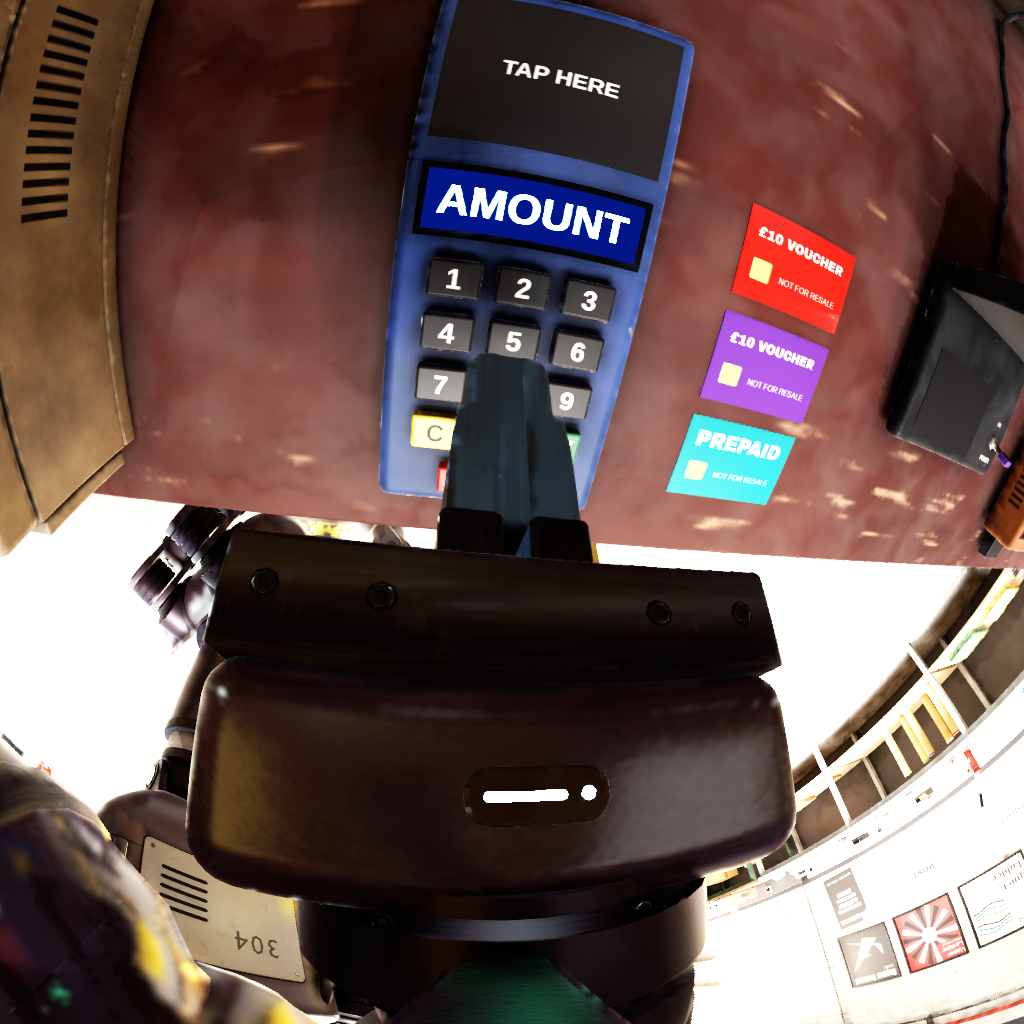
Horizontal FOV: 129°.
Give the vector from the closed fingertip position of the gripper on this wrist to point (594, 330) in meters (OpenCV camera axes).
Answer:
(0.041, -0.050, 0.059)

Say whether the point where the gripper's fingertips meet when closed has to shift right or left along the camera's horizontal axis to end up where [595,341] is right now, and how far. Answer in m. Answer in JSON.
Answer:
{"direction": "right", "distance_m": 0.040}

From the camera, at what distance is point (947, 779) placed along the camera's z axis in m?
1.845

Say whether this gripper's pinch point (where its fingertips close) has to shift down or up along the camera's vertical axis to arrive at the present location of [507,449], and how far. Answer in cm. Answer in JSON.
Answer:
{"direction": "down", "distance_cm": 1.7}

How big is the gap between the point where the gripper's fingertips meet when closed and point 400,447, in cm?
9.6

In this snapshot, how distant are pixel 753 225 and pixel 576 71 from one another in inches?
4.97

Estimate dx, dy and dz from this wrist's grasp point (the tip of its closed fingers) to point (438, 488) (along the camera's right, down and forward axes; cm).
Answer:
(-3.1, 1.8, 8.9)

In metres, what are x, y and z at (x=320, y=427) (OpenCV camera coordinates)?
(-0.107, -0.047, 0.236)

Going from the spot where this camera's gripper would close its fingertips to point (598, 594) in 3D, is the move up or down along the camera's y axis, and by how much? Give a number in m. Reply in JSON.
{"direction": "down", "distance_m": 0.043}

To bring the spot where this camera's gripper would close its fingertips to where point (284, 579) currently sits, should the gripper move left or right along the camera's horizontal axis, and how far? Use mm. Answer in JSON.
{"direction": "left", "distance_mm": 29}

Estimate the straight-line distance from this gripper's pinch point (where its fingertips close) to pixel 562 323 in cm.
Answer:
8.1

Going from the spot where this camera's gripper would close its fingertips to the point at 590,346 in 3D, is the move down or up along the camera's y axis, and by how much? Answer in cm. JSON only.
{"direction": "up", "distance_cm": 4.1}

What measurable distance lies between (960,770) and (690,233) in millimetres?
4086

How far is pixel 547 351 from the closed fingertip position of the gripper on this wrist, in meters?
0.078

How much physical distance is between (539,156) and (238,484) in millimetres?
245

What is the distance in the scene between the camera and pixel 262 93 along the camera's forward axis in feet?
0.428

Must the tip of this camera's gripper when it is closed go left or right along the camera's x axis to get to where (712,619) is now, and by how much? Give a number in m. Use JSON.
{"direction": "right", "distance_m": 0.039}

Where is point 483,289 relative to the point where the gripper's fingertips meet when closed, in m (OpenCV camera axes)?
(-0.007, -0.063, 0.046)

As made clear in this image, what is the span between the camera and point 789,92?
140mm

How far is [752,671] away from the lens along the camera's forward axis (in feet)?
0.226
